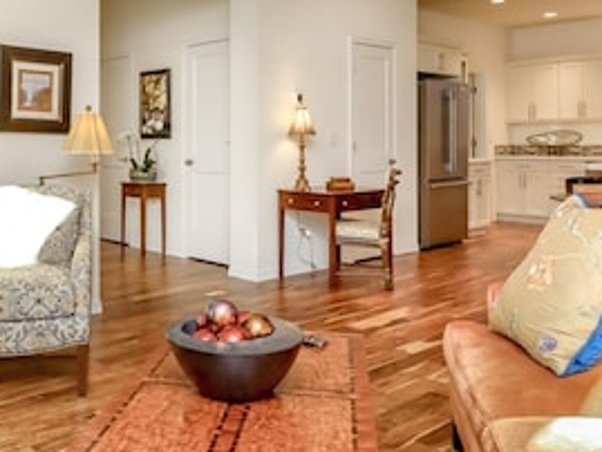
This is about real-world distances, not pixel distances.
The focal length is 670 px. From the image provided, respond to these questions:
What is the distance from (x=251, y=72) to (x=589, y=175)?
3.72m

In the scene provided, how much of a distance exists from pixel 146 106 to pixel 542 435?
5.50 m

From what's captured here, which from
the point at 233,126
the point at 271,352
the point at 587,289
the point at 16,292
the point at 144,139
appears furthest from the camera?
the point at 144,139

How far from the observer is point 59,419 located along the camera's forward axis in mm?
2618

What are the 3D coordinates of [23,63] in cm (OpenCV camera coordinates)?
(-161, -94, 358)

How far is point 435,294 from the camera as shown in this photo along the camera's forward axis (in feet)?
16.8

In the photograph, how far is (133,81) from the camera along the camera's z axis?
658 cm

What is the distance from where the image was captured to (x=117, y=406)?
162cm

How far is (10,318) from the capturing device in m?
2.68

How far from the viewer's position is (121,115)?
6717 mm

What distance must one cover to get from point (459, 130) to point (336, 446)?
6.40 metres

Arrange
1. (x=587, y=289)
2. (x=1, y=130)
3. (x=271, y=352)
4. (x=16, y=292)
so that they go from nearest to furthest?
(x=271, y=352) → (x=587, y=289) → (x=16, y=292) → (x=1, y=130)

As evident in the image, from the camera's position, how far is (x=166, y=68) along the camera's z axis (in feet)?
20.4

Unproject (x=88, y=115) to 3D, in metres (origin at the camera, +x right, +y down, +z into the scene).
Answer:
(-1.25, -0.65, 3.71)

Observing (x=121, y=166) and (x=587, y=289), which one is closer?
(x=587, y=289)

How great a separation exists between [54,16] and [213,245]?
281cm

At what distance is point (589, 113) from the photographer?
9088 mm

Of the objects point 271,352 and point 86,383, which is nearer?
point 271,352

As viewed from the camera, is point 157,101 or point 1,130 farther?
point 157,101

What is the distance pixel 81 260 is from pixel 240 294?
6.72 ft

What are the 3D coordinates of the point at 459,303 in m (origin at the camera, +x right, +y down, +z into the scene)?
(1.03, 0.50, 4.88)

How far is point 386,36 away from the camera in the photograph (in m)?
6.43

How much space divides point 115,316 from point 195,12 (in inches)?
122
